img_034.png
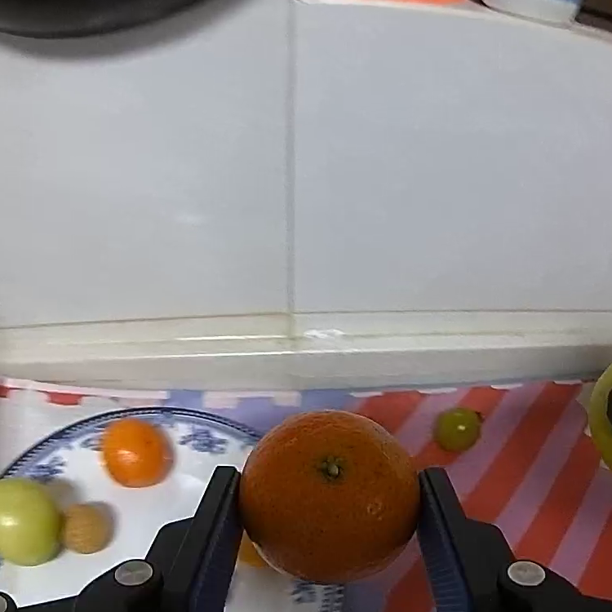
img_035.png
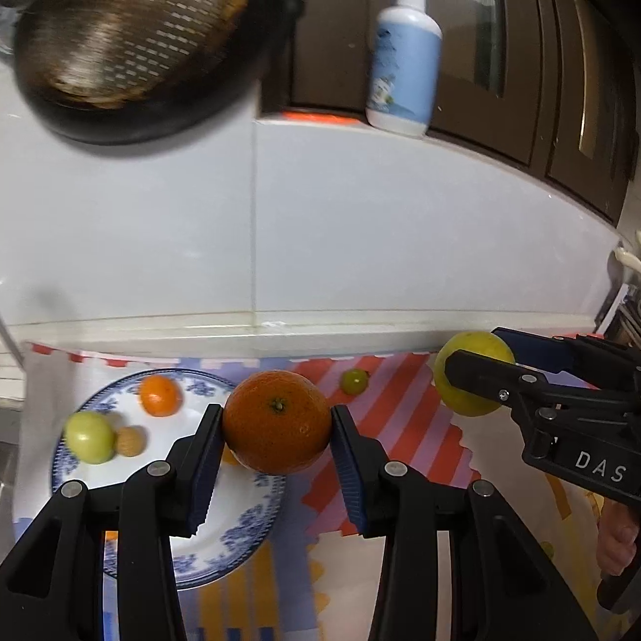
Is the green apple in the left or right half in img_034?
left

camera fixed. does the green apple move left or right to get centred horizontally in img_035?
right

